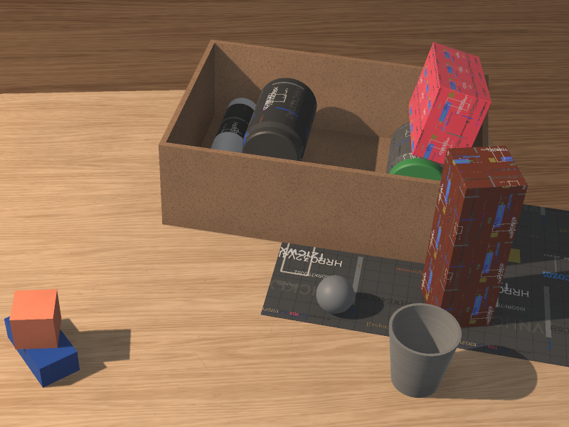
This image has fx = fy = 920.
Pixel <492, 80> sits 2.932 meters from the camera.
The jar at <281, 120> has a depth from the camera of 1.144 meters.
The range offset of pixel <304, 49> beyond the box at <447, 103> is 1.978 meters.
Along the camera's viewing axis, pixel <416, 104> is 1.166 meters out.
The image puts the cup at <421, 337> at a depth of 0.969 meters.
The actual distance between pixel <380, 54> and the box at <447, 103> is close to 2.020 meters.
